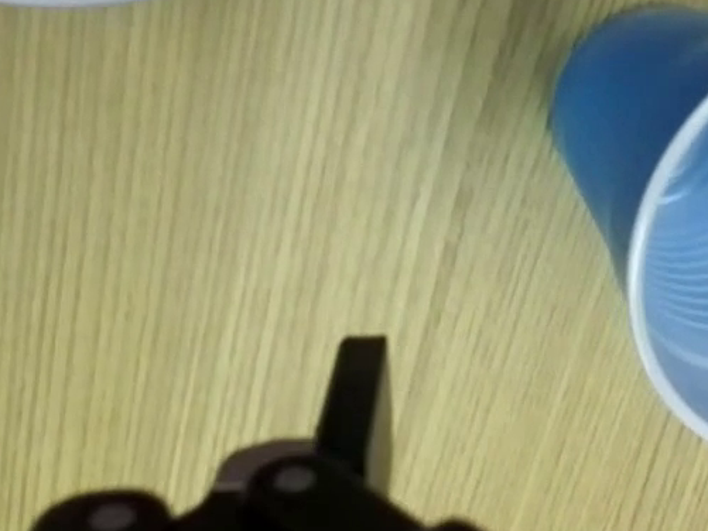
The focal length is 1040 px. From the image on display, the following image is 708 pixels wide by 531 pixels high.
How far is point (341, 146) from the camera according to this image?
0.293 meters

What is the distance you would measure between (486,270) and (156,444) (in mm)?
115

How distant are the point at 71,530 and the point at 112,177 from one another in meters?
0.193

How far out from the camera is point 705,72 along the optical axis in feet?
0.611

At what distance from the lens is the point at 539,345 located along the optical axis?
32.3 centimetres

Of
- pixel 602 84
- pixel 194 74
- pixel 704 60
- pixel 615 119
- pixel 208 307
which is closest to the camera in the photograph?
pixel 704 60

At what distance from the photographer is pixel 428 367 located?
1.063 feet

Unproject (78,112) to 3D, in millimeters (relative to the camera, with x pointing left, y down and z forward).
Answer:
(72, -41, 285)

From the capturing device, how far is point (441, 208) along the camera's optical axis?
302 millimetres

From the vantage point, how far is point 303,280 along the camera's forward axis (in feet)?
1.013

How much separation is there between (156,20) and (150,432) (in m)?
0.126

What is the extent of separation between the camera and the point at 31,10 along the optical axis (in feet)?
0.899

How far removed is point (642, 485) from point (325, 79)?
0.583ft

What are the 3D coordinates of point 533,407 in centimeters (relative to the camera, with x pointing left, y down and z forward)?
(-5.9, 4.6, 33.3)

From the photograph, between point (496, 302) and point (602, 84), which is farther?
point (496, 302)

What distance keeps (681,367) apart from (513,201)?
10.0 centimetres

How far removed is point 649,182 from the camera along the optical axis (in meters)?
0.179

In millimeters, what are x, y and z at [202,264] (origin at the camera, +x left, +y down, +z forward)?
(43, 0, 305)

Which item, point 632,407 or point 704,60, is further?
point 632,407

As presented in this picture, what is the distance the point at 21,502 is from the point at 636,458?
198mm

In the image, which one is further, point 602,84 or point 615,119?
point 602,84

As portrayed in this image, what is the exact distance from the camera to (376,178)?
0.976ft

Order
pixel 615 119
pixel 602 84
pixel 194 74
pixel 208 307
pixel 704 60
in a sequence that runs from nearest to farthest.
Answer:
pixel 704 60
pixel 615 119
pixel 602 84
pixel 194 74
pixel 208 307
